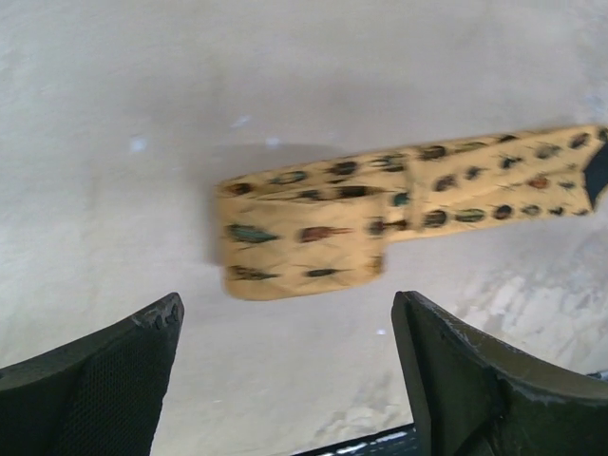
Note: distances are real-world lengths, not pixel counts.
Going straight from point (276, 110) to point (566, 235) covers 29.9 centimeters.
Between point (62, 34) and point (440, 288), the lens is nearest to point (62, 34).
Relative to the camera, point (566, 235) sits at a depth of 36.5 centimeters.
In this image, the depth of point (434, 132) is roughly 27.4 centimeters.
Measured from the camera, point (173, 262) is 22.9 centimeters away.
